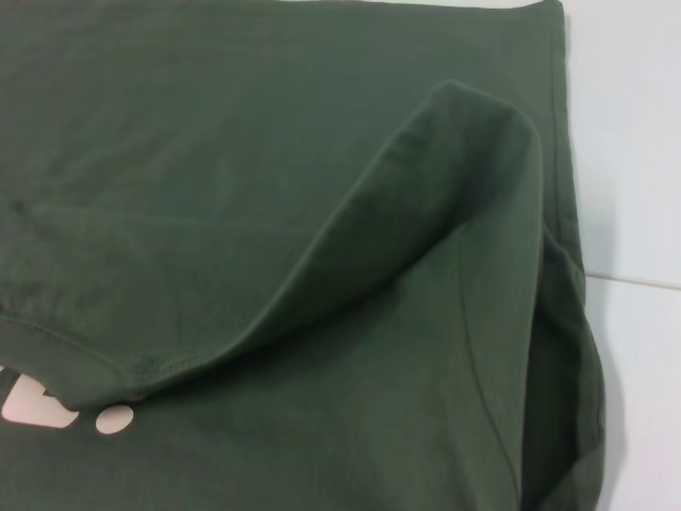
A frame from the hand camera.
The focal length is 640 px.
1. distance from camera to the surface at column 342, row 17?
479 millimeters
2. the surface at column 510, row 489 or the surface at column 31, row 290 nearer to camera
the surface at column 510, row 489
3. Is the separation between the surface at column 330, row 237 and the camera under 200 millimeters? Write 1 for yes and 0 for no.
0
4. I'm wondering how far the surface at column 342, row 17 is from the surface at column 190, row 444.
350 millimeters
5. Determine the distance from the surface at column 330, row 237 to the surface at column 659, row 459.
137 millimeters
6. What's the camera depth reading for the surface at column 659, row 459?
222 millimeters
7. Using depth, how far is the surface at column 31, row 290 from the surface at column 179, row 482?
128 millimeters
